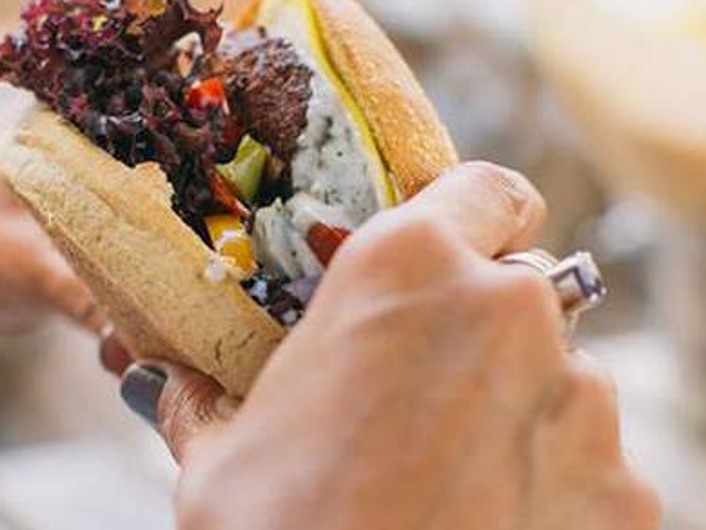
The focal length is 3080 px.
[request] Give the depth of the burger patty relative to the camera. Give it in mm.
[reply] 795
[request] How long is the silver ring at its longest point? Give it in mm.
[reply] 24
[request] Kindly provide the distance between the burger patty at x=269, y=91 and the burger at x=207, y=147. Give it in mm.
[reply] 25
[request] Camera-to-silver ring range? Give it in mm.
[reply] 709
